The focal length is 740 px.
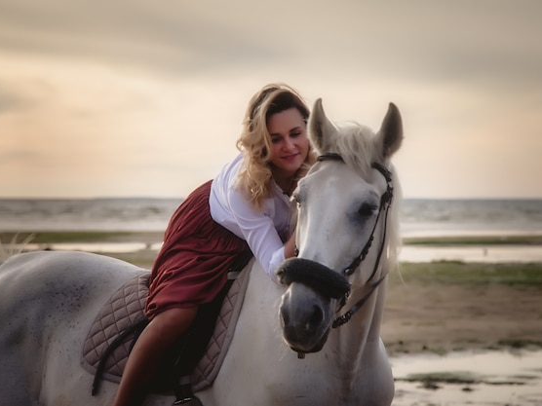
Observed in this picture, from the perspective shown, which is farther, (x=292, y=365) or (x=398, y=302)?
(x=398, y=302)

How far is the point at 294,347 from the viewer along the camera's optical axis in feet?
8.88

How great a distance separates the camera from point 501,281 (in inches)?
650

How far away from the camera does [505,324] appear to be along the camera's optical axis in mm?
11715

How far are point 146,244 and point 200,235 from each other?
2356 centimetres

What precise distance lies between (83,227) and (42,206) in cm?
3988

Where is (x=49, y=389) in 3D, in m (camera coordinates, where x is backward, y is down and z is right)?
(-3.91, 0.99, -1.17)

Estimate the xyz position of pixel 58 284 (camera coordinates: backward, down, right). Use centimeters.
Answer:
(-411, 46, -118)

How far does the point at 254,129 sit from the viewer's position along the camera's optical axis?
3.49m

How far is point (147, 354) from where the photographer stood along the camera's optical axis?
3.45 m

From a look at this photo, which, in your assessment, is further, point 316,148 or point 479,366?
point 479,366

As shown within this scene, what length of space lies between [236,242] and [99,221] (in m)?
46.9

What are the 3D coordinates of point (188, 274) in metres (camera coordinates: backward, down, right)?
(-3.52, 0.34, -0.39)

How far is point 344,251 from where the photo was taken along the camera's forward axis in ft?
9.21

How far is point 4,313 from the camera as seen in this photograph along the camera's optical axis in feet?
13.2

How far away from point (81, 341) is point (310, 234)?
1700mm

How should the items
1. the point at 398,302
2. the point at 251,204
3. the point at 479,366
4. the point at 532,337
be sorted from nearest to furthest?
the point at 251,204
the point at 479,366
the point at 532,337
the point at 398,302

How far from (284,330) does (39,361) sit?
1884mm

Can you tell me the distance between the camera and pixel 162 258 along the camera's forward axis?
3763 millimetres

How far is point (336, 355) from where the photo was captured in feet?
10.2

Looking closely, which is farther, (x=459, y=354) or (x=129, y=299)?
(x=459, y=354)

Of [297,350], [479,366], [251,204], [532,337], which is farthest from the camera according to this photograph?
[532,337]

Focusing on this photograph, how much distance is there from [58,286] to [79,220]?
4731cm
